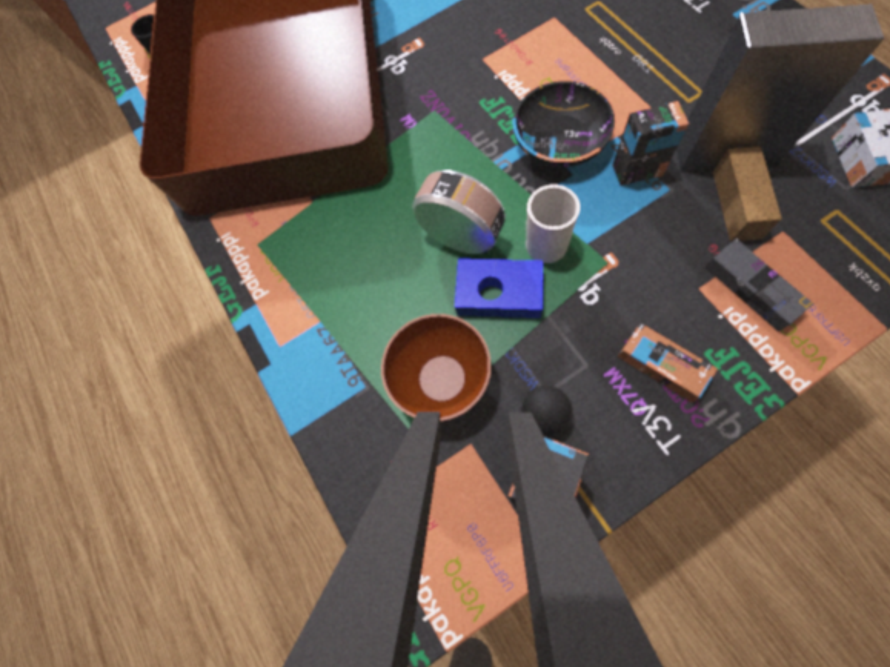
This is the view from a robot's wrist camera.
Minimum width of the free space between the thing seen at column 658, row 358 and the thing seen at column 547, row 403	7 centimeters
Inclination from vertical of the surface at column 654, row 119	90°
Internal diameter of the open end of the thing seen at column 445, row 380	9 centimeters
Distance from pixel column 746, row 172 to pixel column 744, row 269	9 centimeters
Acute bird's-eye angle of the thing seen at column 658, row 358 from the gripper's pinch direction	36°
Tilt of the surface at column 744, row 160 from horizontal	0°
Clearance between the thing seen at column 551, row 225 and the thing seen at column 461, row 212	2 centimeters
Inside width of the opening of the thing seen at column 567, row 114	10 centimeters
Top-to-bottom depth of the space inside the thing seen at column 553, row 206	6 centimeters
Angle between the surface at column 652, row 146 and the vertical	0°
